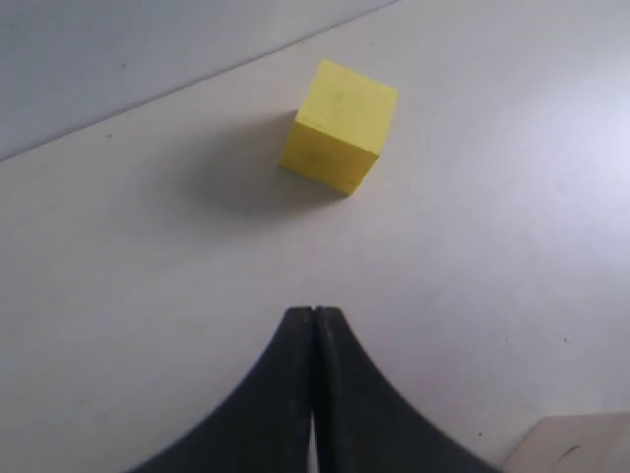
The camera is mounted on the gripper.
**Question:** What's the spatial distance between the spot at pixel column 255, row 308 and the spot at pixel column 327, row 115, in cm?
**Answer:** Just about 13.1 centimeters.

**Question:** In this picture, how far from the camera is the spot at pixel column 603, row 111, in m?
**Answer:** Roughly 0.478 meters.

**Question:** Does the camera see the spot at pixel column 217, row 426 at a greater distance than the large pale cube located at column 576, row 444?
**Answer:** no

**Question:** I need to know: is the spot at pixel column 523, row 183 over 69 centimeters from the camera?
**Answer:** no

